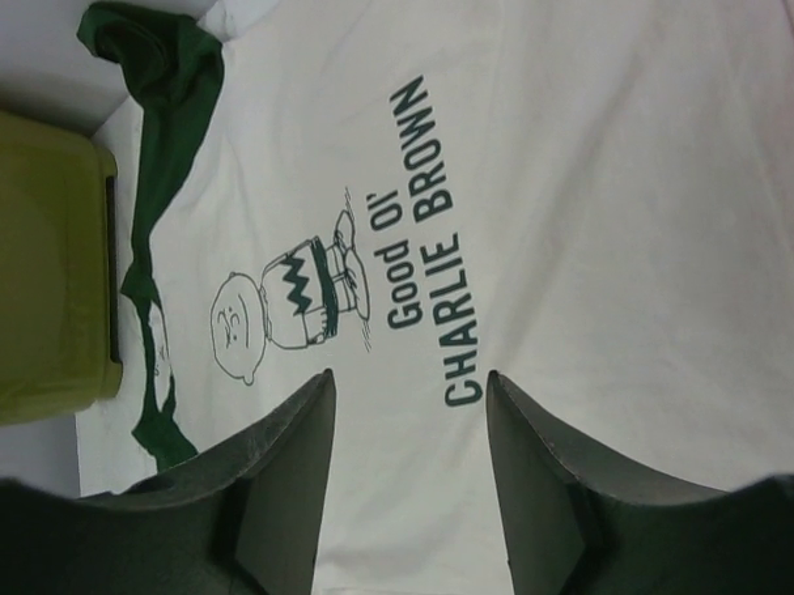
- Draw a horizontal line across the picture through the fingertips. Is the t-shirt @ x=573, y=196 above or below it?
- above
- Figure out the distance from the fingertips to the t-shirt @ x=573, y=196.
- approximately 16.9 centimetres
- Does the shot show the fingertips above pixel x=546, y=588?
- yes
